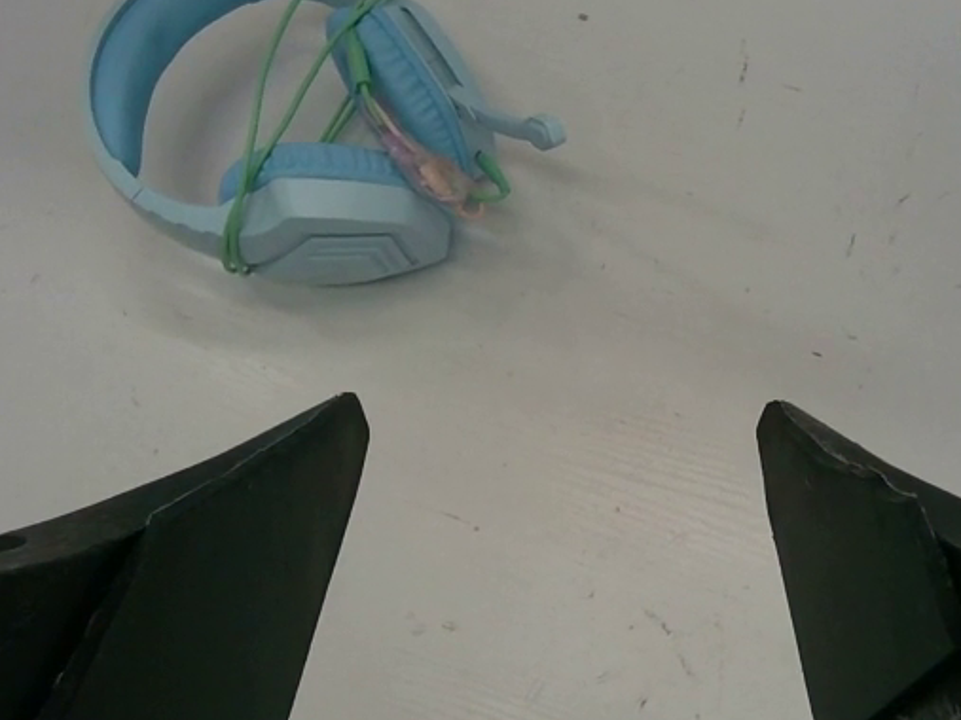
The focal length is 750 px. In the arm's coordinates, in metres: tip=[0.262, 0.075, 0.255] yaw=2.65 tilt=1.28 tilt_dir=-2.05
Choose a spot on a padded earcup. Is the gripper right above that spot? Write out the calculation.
Padded earcup: pixel (294, 162)
Spot straight below the gripper: (610, 550)
Offset right in the picture ≈ -0.146 m
Offset up in the picture ≈ 0.168 m
Picture right, in the arm's axes = (cos(yaw), sin(yaw)) = (cos(2.65), sin(2.65)) = (-0.882, 0.472)
Picture up, in the arm's axes = (-sin(yaw), cos(yaw)) = (-0.472, -0.882)
Move = offset right · picture right + offset up · picture up = -0.146 · (-0.882, 0.472) + 0.168 · (-0.472, -0.882) = (0.049, -0.217) m
Target = tip + move = (0.262, 0.075) + (0.049, -0.217) = (0.311, -0.142) m
Length of the move = √(0.049² + (-0.217)²) = 0.222 m
Lined up (within 0.02 m)? 0.222 ≥ 0.02, so no
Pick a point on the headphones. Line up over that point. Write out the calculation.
Headphones: pixel (319, 215)
Spot straight below the gripper: (610, 550)
Offset right in the picture ≈ -0.134 m
Offset up in the picture ≈ 0.144 m
Picture right, in the arm's axes = (cos(yaw), sin(yaw)) = (cos(2.65), sin(2.65)) = (-0.882, 0.472)
Picture up, in the arm's axes = (-sin(yaw), cos(yaw)) = (-0.472, -0.882)
Move = offset right · picture right + offset up · picture up = -0.134 · (-0.882, 0.472) + 0.144 · (-0.472, -0.882) = (0.050, -0.190) m
Target = tip + move = (0.262, 0.075) + (0.050, -0.190) = (0.312, -0.115) m
Length of the move = √(0.050² + (-0.190)²) = 0.196 m
Already lined up (within 0.02 m)? 0.196 ≥ 0.02, so no
